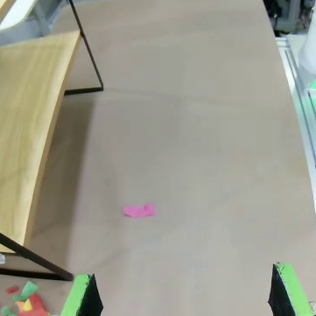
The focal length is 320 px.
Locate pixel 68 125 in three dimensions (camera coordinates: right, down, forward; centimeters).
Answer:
(-18.4, -6.8, 63.8)

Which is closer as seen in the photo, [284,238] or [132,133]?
[284,238]

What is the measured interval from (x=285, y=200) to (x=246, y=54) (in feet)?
1.190

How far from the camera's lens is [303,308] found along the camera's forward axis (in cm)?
9.3

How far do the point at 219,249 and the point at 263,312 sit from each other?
0.120 metres

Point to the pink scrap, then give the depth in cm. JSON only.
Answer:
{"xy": [138, 210], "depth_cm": 51.9}

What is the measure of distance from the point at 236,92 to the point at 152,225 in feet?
1.055

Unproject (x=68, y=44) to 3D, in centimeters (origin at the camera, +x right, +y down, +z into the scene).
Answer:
(-15.6, -20.2, 52.2)

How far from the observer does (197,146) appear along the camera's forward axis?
570 mm

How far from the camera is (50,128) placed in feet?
1.398

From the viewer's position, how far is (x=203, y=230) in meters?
0.487

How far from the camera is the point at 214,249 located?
469 mm

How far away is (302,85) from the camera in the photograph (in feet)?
2.619

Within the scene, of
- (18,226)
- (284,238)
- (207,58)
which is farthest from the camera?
(207,58)

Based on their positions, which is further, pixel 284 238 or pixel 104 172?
pixel 104 172

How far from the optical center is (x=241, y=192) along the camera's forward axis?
20.19 inches

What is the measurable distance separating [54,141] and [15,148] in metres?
0.207

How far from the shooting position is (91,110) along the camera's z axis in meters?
0.649
